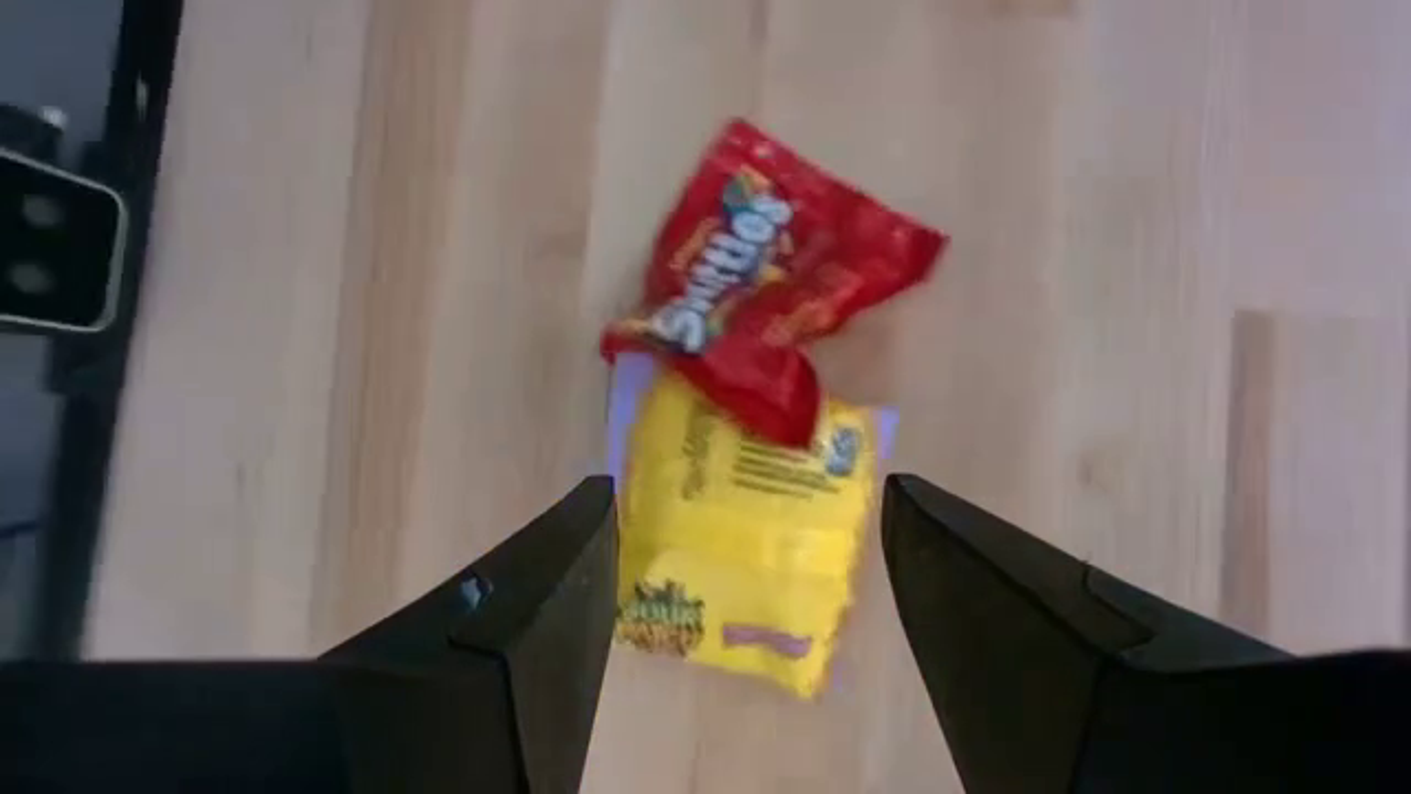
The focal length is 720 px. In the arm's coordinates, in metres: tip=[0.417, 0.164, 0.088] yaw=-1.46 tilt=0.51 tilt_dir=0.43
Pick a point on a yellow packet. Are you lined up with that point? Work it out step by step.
Yellow packet: at (739, 530)
Going straight down, the gripper lands at: (794, 501)
Gap right in the image ≈ -0.014 m
Gap up in the image ≈ -0.008 m
Image right, in the arm's axes = (cos(yaw), sin(yaw)) = (cos(-1.46), sin(-1.46)) = (0.111, -0.994)
Image up, in the arm's axes = (-sin(yaw), cos(yaw)) = (0.994, 0.111)
Move = gap right × image right + gap up × image up = -0.014 × (0.111, -0.994) + (-0.008) × (0.994, 0.111) = (-0.010, 0.013) m
New position = tip + move = (0.417, 0.164) + (-0.010, 0.013) = (0.407, 0.177) m
Distance to move = √((-0.010)² + 0.013²) = 0.016 m
Lined up (within 0.02 m)? 0.016 < 0.02, so yes
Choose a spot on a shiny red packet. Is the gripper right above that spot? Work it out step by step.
Shiny red packet: at (772, 274)
Going straight down, the gripper lands at: (794, 501)
Gap right in the image ≈ -0.006 m
Gap up in the image ≈ 0.058 m
Image right, in the arm's axes = (cos(yaw), sin(yaw)) = (cos(-1.46), sin(-1.46)) = (0.111, -0.994)
Image up, in the arm's axes = (-sin(yaw), cos(yaw)) = (0.994, 0.111)
Move = gap right × image right + gap up × image up = -0.006 × (0.111, -0.994) + 0.058 × (0.994, 0.111) = (0.057, 0.012) m
New position = tip + move = (0.417, 0.164) + (0.057, 0.012) = (0.474, 0.176) m
Distance to move = √(0.057² + 0.012²) = 0.058 m
Lined up (within 0.02 m)? 0.058 ≥ 0.02, so no
